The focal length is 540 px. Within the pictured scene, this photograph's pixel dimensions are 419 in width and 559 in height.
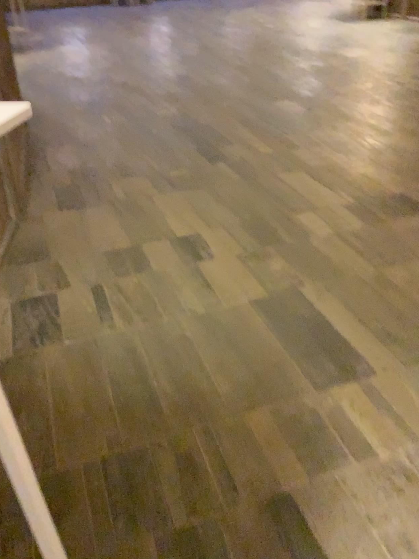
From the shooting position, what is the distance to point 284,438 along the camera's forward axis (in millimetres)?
1715

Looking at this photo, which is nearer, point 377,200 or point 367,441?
point 367,441

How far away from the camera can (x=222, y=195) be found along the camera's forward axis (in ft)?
11.2

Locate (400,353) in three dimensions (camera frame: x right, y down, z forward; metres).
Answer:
(0.72, 0.28, 2.05)

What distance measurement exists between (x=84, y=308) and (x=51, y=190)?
1.47 m

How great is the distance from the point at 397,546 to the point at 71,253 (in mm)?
2025

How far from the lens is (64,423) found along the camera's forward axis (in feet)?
5.87

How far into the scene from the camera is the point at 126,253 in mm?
2792

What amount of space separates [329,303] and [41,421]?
1.27 metres

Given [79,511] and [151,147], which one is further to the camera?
[151,147]

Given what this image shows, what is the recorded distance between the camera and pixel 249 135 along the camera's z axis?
448 centimetres

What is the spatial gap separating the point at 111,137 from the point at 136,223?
1.75 metres

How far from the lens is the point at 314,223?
303 centimetres

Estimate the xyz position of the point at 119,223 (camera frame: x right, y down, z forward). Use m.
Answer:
(-0.53, -0.33, 3.11)

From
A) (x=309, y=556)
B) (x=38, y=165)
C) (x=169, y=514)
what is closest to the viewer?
(x=309, y=556)

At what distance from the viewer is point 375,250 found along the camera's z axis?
2.74 meters

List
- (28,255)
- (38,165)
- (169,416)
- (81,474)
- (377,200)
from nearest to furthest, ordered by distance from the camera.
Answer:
(81,474)
(169,416)
(28,255)
(377,200)
(38,165)

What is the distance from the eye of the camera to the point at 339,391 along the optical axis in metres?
1.89

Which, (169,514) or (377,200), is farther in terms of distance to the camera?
(377,200)

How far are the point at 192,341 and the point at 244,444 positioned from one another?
55cm

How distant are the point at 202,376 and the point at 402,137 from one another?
10.4 ft

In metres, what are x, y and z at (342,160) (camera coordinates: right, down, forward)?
(0.97, -0.87, 3.89)

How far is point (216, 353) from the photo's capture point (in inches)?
81.9
